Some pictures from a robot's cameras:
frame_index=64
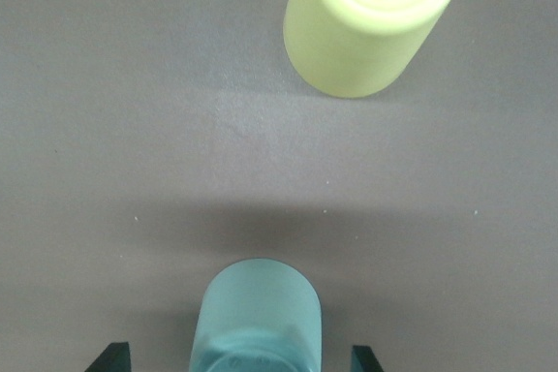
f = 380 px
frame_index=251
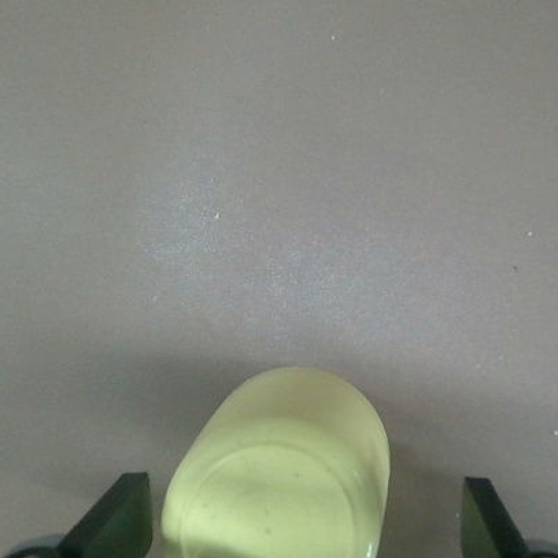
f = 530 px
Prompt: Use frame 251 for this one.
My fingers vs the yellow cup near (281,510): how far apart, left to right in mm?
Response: 5 mm left.

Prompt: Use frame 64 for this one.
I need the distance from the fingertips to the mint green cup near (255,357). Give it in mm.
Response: 17 mm.

